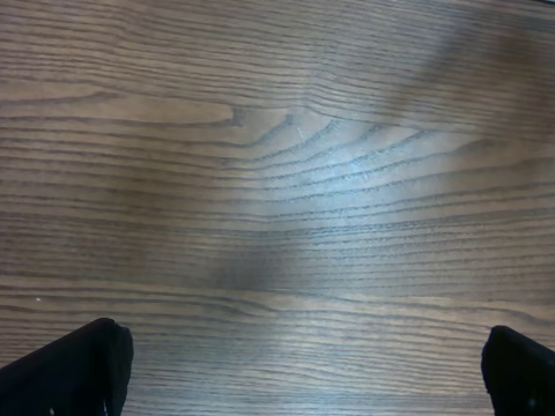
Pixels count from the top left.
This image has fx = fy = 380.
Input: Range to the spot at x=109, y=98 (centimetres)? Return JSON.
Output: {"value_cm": 24.9}
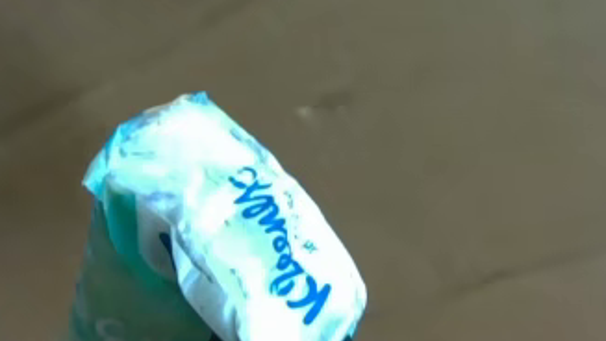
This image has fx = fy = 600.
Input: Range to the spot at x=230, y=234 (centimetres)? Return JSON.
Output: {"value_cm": 8.7}
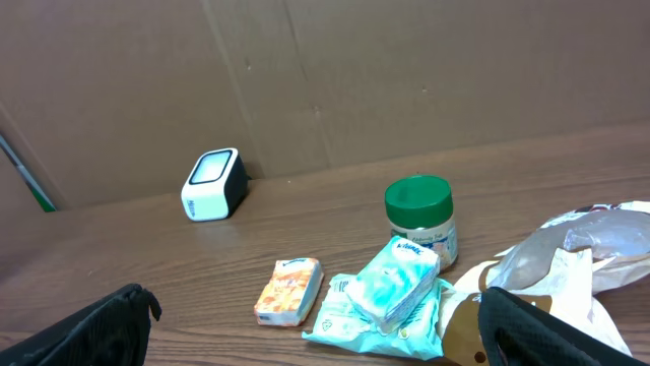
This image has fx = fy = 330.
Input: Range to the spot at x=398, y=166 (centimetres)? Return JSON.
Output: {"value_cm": 58.8}
